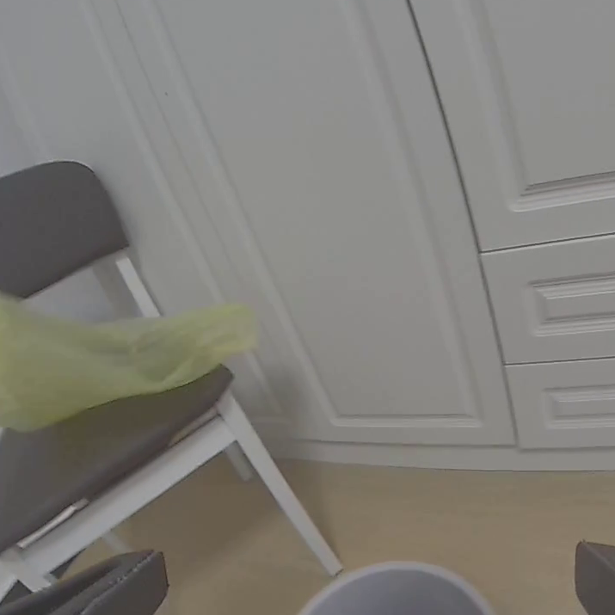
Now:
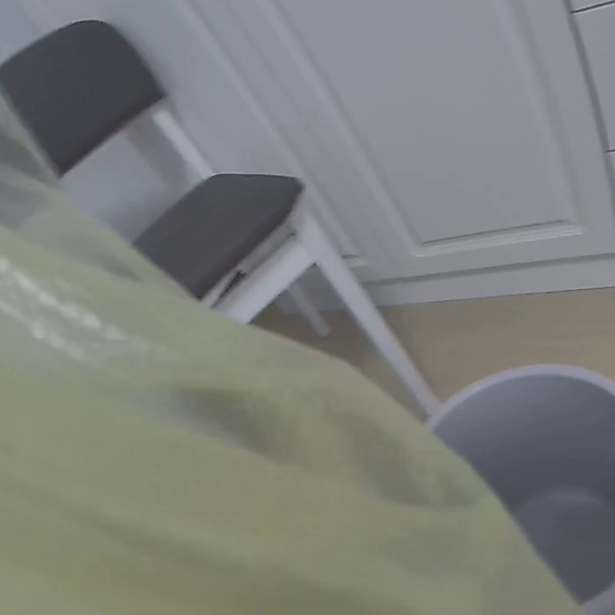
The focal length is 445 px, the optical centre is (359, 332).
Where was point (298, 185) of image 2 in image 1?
[228, 374]
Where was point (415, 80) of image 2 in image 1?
[345, 285]
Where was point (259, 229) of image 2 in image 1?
[188, 415]
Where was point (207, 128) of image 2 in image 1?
[162, 279]
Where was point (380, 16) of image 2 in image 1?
[322, 229]
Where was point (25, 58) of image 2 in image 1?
[10, 185]
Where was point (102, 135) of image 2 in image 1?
[67, 272]
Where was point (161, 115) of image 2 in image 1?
[122, 261]
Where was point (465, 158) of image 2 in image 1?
[382, 354]
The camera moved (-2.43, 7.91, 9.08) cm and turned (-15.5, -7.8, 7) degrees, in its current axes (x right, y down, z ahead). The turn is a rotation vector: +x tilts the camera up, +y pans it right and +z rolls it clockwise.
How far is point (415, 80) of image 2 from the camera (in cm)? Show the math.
In image 1: (345, 285)
Lens distortion: too large to triangulate
Estimated depth: about 53.1 cm
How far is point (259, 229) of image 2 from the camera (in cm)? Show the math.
In image 1: (188, 415)
Lens distortion: too large to triangulate
Estimated depth: about 43.5 cm
